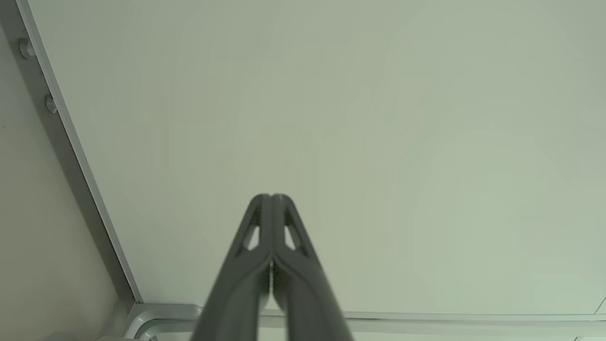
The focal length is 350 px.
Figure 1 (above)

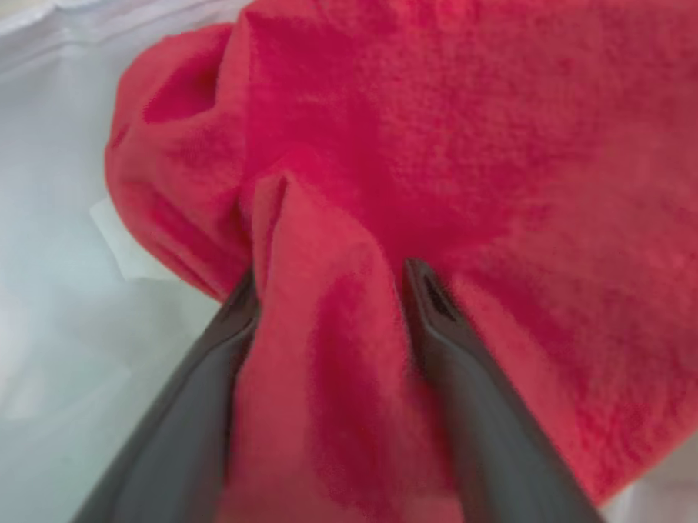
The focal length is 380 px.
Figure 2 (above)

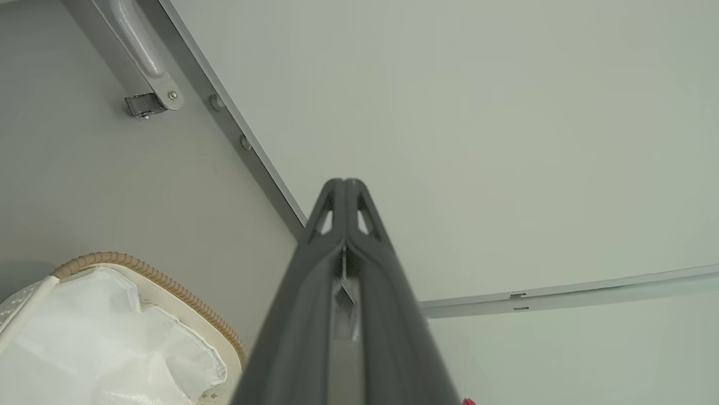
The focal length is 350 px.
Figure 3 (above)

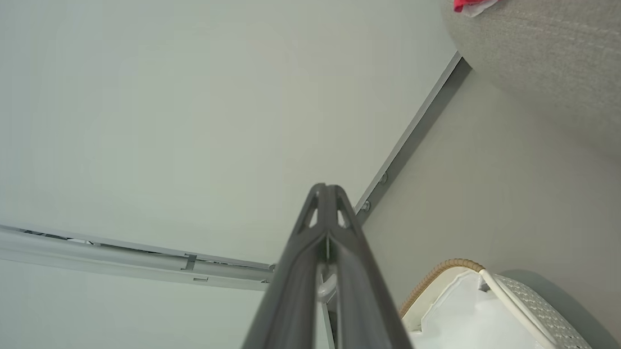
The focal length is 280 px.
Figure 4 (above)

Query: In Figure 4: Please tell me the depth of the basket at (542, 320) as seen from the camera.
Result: 292 millimeters
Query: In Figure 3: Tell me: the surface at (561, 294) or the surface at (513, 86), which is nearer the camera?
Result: The surface at (513, 86)
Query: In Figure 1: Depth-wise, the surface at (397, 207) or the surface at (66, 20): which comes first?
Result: The surface at (66, 20)
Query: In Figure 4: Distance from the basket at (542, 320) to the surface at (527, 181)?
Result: 254 millimeters
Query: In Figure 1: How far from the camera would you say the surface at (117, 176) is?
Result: 662 millimeters
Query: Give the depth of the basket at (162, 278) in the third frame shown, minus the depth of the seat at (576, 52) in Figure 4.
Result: 215 millimeters
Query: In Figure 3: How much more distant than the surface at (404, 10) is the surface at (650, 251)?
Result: 223 millimeters
